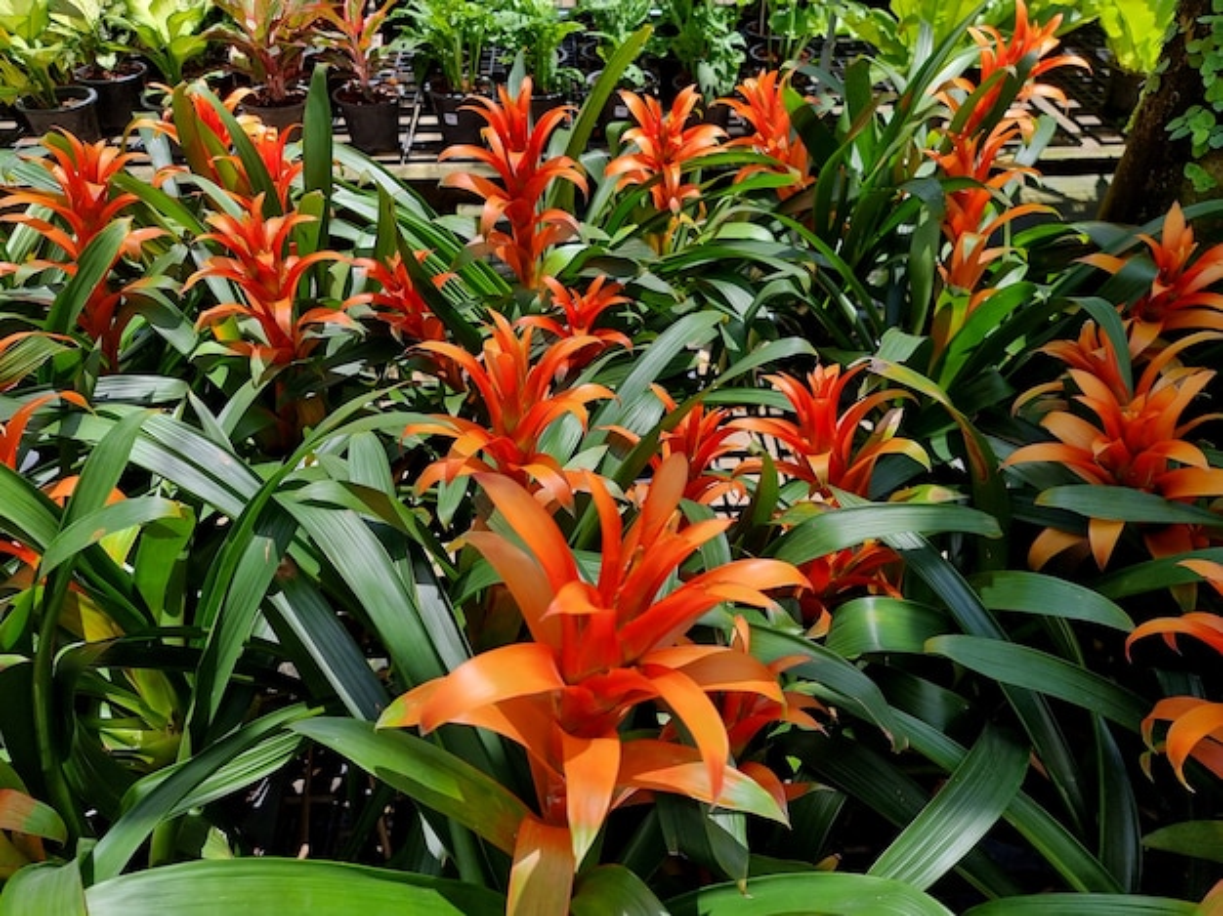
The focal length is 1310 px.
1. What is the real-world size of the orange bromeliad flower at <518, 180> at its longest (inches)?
Somewhere around 7.6 inches.
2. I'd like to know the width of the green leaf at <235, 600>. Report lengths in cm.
Approximately 3.7 centimetres.
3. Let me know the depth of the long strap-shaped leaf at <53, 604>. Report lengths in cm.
The depth is 79.4 centimetres.
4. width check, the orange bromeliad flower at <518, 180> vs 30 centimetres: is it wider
no
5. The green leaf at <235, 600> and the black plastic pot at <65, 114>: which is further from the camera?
My answer is the black plastic pot.
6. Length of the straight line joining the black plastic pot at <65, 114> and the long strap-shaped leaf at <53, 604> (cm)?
Best guess: 140.3 centimetres.
